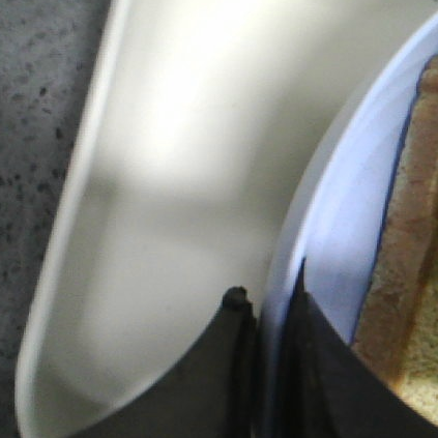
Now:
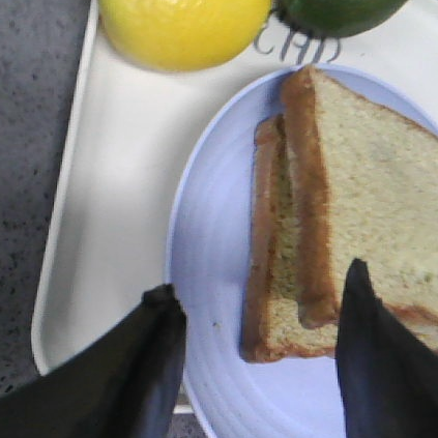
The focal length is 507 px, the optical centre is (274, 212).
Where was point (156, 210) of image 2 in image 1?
[220, 177]
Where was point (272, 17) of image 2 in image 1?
out of view
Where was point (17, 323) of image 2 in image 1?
out of view
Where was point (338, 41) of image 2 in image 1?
out of view
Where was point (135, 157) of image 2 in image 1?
[200, 90]
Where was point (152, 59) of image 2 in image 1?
out of view
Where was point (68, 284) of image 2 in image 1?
[81, 286]
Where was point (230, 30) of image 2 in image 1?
out of view
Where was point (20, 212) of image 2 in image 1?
[11, 158]
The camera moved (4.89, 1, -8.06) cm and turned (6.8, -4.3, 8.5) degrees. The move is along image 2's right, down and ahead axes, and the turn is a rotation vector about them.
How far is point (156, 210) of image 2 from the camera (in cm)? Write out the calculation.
In image 1: (220, 177)
Lens distortion: small
With the camera's turn undone = (220, 177) rotated by (-6.8, 4.3, -8.5) degrees = (258, 243)
Shift in x = 258 - 156 = 102 px
Pixels from centre = 258 - 274 = -16 px
Depth = (focal length × move right - pixels from centre × move ahead) / shift = (507 × 4.89 - (-16) × (-8.06)) / 102 = (2479.23 - 128.96) / 102 = 2350.27 / 102 = 23.0 cm
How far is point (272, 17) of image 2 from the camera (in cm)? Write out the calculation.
In image 1: out of view, so can't triangulate
Estimated depth ≈ 28.2 cm
